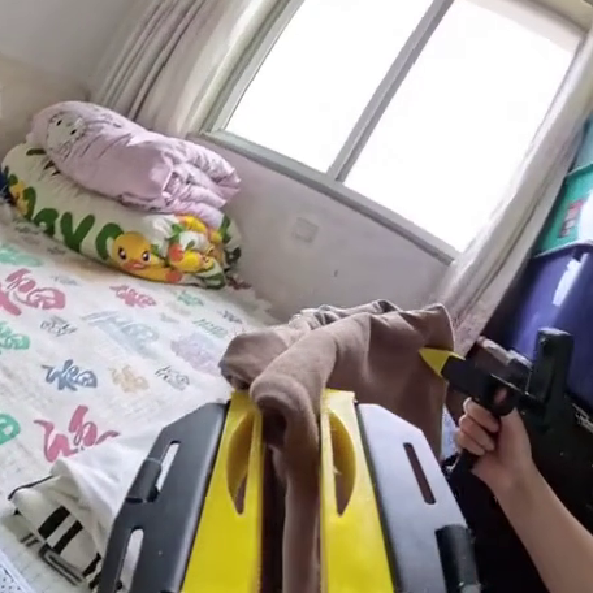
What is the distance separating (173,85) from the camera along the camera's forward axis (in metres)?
1.704

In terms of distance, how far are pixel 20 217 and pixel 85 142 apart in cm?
37.3

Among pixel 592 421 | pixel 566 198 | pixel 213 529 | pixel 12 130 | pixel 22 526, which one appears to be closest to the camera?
pixel 213 529

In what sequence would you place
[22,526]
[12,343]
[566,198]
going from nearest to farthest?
[22,526] → [12,343] → [566,198]

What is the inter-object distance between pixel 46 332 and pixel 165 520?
0.721 metres

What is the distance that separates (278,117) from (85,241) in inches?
49.30

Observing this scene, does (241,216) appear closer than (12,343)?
No

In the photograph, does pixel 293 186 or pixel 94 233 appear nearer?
pixel 94 233

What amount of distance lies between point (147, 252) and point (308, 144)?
1.088 m

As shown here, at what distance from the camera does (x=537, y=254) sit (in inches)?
44.85

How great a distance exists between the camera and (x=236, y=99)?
1943 millimetres

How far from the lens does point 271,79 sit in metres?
1.912

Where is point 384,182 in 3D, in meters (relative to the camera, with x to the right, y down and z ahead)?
(0.416, -0.559, 1.724)

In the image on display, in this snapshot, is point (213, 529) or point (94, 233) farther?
point (94, 233)

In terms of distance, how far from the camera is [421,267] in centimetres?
150.1

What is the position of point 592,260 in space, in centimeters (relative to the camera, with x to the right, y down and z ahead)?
(76.7, -13.7, 78.1)

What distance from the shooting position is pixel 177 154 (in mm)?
1174

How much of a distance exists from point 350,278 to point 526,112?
121.2 centimetres

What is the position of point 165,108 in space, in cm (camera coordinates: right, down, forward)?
(-65.0, -99.1, 172.0)

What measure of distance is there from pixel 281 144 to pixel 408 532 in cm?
203.3

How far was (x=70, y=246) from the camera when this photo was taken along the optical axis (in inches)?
44.79

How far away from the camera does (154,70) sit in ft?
5.673

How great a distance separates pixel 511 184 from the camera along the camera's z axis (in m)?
1.258
